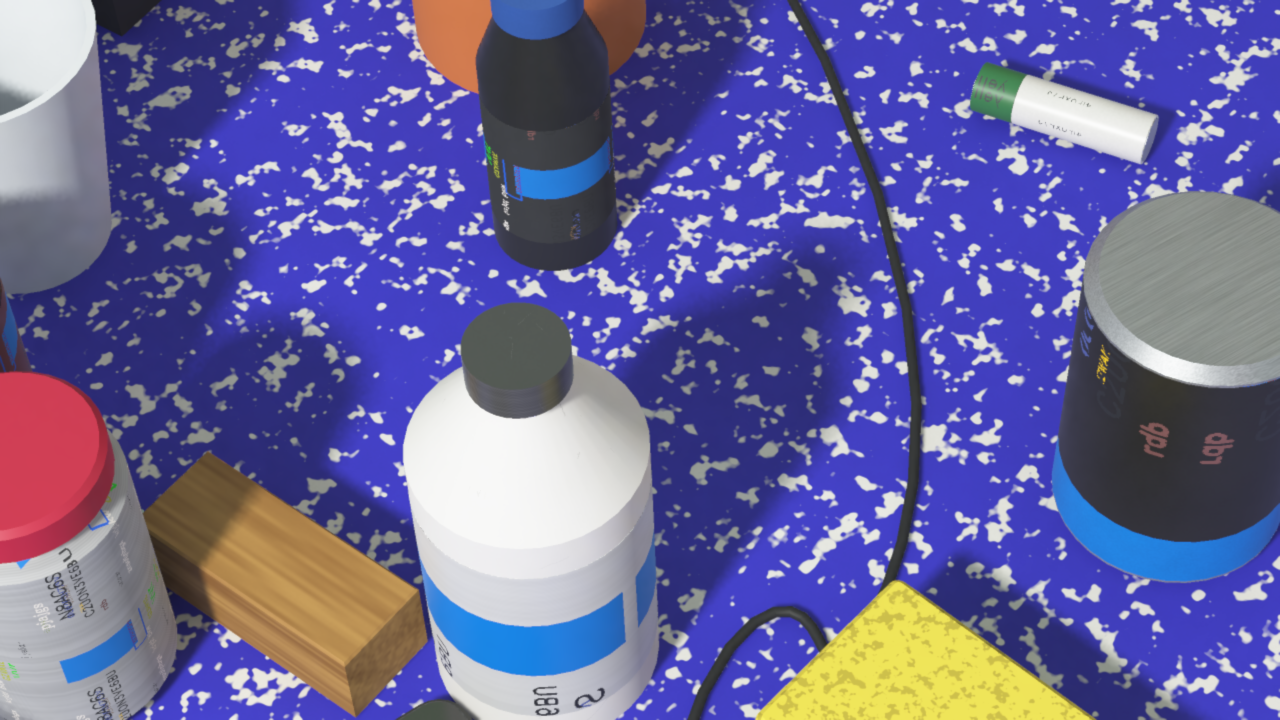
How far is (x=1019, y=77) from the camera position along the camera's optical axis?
0.959 meters

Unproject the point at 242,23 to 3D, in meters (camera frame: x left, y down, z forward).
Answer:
(0.150, -0.127, 1.013)

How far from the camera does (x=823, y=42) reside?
99.8cm

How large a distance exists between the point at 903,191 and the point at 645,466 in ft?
0.781

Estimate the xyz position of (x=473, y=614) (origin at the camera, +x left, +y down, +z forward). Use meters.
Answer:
(0.048, 0.073, 0.770)

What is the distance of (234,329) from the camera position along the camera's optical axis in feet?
3.022

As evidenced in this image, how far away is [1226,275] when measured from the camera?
78.1cm

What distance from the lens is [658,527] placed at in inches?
34.07

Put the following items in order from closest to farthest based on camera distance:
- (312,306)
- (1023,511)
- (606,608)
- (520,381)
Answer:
(520,381) → (606,608) → (1023,511) → (312,306)

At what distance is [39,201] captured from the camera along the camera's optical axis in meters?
0.893

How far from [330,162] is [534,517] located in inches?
10.79

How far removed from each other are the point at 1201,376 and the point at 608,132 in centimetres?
23.4

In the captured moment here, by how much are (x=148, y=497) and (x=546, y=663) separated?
0.559ft

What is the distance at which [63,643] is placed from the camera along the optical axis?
777 millimetres

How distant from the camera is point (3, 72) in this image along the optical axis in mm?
934

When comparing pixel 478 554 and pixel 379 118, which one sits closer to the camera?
pixel 478 554

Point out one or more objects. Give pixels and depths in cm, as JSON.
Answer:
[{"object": "bottle", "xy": [547, 132], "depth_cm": 87.7}]

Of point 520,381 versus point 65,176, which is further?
point 65,176
